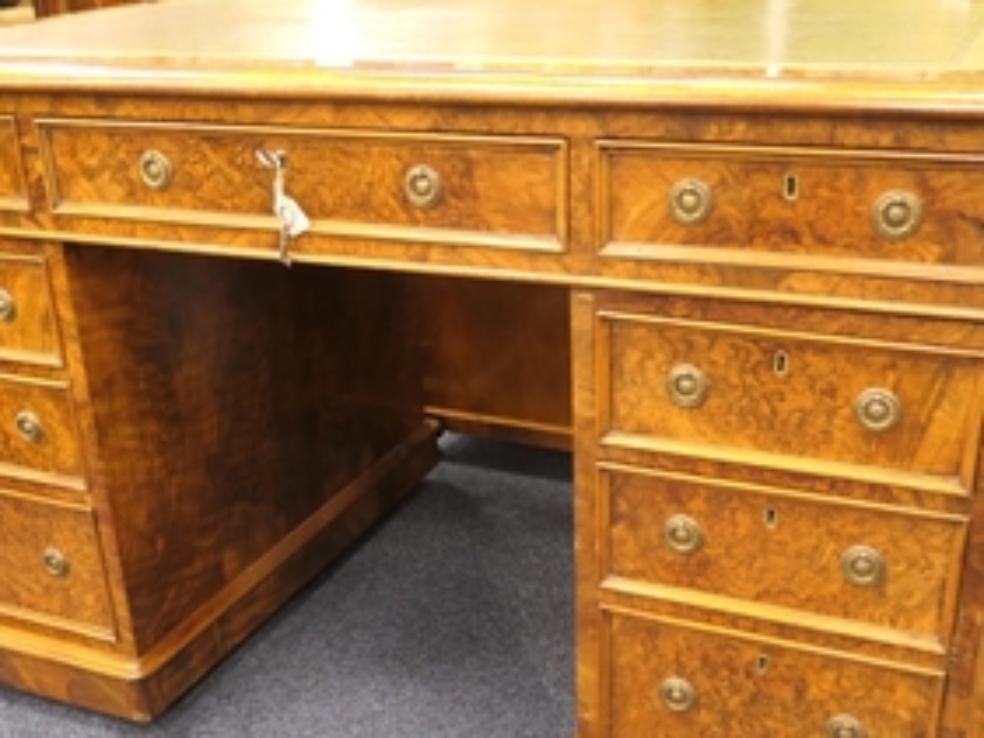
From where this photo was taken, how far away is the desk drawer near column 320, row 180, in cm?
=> roughly 172.7cm
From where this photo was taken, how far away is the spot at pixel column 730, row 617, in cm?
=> roughly 176.3cm
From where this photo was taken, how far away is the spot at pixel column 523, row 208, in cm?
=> roughly 165.3cm
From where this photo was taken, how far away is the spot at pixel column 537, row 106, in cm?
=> roughly 160.2cm
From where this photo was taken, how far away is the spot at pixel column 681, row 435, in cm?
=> roughly 170.5cm
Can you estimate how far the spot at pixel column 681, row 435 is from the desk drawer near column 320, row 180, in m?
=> roughly 0.444m
